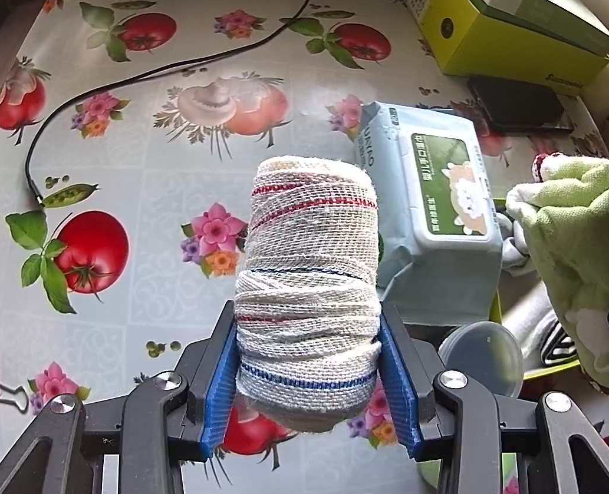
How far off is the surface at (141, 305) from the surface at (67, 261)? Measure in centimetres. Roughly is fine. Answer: 7 centimetres
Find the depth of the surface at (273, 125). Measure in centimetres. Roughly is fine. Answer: 31 centimetres
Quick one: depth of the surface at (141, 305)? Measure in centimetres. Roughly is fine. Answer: 25 centimetres
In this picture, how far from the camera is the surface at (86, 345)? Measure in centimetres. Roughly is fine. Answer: 23 centimetres
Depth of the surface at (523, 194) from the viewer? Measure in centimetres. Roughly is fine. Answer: 13 centimetres
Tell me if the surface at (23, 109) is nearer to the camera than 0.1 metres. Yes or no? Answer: No
